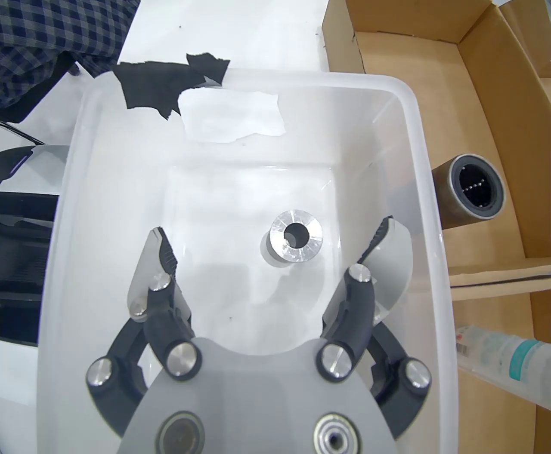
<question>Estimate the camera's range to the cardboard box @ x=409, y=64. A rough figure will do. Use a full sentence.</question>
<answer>The cardboard box @ x=409, y=64 sits 9 inches from the camera.</answer>
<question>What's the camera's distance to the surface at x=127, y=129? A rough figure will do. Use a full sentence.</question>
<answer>By my estimate, the surface at x=127, y=129 is 6 inches from the camera.</answer>
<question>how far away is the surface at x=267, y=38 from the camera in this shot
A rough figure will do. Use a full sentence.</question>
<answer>The z-distance from the camera to the surface at x=267, y=38 is 10 inches.</answer>
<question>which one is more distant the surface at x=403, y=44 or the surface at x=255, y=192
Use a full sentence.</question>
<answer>Of the surface at x=403, y=44 and the surface at x=255, y=192, the one farther from the camera is the surface at x=403, y=44.</answer>
